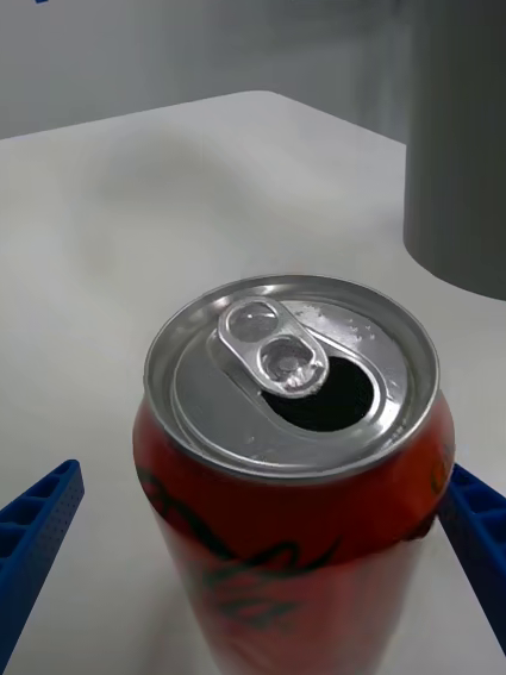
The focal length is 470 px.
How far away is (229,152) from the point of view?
1.831 ft

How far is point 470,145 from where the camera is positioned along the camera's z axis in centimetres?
26.0

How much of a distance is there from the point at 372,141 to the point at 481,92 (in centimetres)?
32.2

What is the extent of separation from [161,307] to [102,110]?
1228 mm

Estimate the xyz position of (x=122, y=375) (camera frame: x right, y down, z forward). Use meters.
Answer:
(-0.076, 0.022, 0.271)

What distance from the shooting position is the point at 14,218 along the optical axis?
17.37 inches

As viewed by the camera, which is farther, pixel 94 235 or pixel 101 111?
pixel 101 111

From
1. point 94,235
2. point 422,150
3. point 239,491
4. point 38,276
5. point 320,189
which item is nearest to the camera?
point 239,491

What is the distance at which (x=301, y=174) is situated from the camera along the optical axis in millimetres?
488

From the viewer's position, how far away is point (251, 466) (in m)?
0.076

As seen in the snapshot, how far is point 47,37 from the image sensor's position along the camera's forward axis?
1.166 metres

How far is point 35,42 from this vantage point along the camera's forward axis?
3.813 ft

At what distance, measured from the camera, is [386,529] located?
3.17 inches

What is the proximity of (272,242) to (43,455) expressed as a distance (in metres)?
0.239

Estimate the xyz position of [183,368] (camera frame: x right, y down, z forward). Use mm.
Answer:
(-14, 6, 93)

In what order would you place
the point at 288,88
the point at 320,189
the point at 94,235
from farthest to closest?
the point at 288,88, the point at 320,189, the point at 94,235

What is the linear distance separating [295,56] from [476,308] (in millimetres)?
1432

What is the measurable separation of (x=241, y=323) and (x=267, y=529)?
41 mm

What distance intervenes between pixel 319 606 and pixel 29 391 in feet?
0.735

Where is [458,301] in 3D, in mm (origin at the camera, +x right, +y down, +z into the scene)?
(135, -24, 306)

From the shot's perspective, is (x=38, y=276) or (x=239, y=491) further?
(x=38, y=276)

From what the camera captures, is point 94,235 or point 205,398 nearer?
point 205,398

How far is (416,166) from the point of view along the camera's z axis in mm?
305
